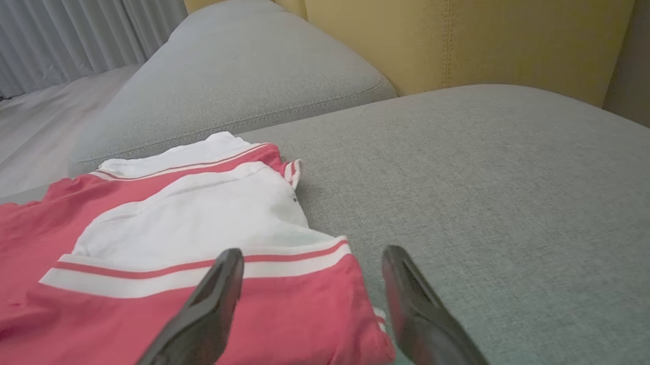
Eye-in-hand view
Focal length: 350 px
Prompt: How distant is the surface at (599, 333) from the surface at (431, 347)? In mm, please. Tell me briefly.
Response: Straight line: 109 millimeters.

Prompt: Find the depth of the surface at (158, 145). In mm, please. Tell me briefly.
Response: That's 514 millimeters.

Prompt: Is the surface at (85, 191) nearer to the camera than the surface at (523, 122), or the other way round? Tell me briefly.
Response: The surface at (85, 191) is the nearer one.

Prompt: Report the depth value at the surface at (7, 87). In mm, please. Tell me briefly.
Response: Its depth is about 3129 millimeters.

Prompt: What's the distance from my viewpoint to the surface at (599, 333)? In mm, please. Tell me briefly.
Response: That's 133 millimeters.

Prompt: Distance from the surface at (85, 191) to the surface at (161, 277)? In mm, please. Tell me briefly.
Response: Straight line: 156 millimeters.

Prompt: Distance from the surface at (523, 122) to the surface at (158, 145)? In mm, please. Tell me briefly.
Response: Just about 463 millimeters.

